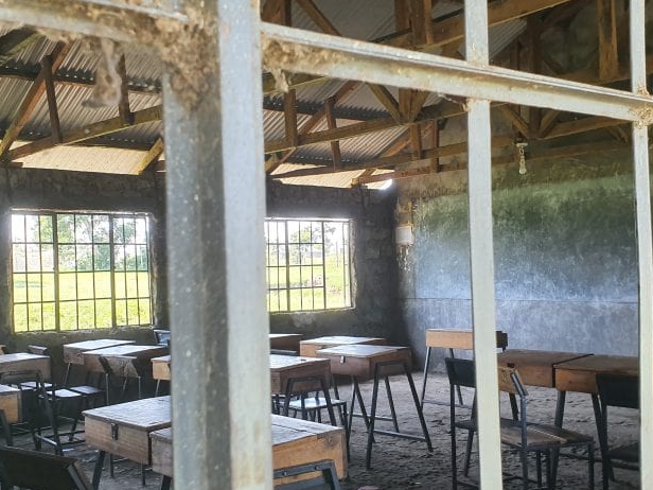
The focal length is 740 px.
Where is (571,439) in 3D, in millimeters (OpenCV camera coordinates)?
(1583, 1257, 4807)

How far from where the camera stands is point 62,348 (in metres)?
8.98

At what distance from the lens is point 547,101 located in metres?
1.31

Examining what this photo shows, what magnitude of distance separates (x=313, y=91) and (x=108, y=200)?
3200mm

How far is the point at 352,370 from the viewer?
6880 mm

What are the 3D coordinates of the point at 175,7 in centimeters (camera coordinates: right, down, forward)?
(-16, -26, 81)

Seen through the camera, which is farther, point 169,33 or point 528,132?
point 528,132

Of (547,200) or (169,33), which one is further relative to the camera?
(547,200)

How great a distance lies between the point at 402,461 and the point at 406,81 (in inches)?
221

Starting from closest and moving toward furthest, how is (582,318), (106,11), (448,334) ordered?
(106,11)
(448,334)
(582,318)

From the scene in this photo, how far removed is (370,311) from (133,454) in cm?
902

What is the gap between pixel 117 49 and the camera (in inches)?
32.1

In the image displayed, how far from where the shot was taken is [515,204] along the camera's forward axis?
11329 millimetres

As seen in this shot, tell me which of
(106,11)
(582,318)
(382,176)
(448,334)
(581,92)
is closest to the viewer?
(106,11)

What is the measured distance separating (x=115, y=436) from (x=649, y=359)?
2.87 metres

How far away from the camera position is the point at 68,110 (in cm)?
930

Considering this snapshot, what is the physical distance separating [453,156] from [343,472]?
28.6ft

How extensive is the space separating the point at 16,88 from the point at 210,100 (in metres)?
8.76

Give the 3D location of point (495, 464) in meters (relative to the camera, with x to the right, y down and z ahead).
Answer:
(0.26, 0.34, 1.16)

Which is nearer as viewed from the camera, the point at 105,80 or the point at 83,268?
the point at 105,80

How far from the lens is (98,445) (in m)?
3.79

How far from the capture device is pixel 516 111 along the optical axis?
9396 millimetres

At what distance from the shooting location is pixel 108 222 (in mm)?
9624
